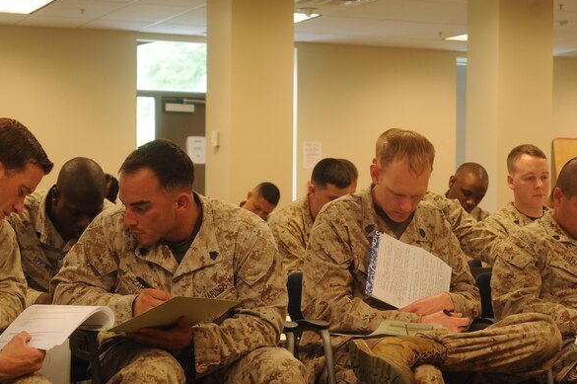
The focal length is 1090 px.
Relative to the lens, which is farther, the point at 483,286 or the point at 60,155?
the point at 60,155

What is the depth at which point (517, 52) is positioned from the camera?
10.6 meters

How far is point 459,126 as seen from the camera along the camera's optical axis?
15.4 metres

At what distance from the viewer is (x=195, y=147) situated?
44.6 ft

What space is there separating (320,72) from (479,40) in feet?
12.8

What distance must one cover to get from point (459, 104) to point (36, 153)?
12.9 metres

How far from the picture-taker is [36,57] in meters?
13.1

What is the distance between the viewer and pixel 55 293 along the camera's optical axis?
334cm

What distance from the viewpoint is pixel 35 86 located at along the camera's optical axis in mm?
13076

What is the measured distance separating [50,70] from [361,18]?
12.5ft

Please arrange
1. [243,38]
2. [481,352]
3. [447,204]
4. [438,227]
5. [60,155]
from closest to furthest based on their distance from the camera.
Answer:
1. [481,352]
2. [438,227]
3. [447,204]
4. [243,38]
5. [60,155]

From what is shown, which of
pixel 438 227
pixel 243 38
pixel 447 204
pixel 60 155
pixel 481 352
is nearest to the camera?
pixel 481 352

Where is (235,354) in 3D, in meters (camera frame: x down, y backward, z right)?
(0.48, -3.19, -0.16)

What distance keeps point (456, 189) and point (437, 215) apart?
7.60ft

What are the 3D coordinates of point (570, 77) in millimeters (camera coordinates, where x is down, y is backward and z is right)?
(-1687, -16149, 4165)

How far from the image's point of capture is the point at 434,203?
4179 millimetres

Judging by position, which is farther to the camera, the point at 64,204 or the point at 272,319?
the point at 64,204

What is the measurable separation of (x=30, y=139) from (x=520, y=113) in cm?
815

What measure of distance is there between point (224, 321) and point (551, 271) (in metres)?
1.23

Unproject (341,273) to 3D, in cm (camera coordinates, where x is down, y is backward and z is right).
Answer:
(28, -367, 18)

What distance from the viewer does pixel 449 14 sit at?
12.0 metres

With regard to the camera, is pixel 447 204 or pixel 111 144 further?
pixel 111 144

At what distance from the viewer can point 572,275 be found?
12.4 ft
